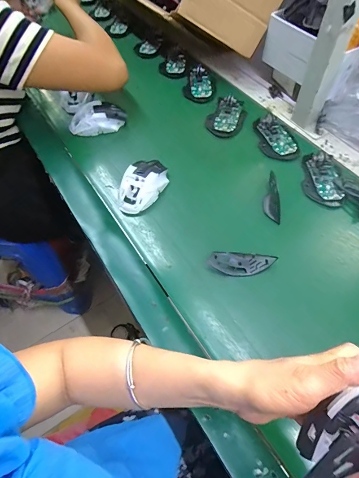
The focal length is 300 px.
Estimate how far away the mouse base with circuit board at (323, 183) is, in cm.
52.9
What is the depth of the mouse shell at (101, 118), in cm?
62.2
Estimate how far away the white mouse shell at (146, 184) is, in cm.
52.4
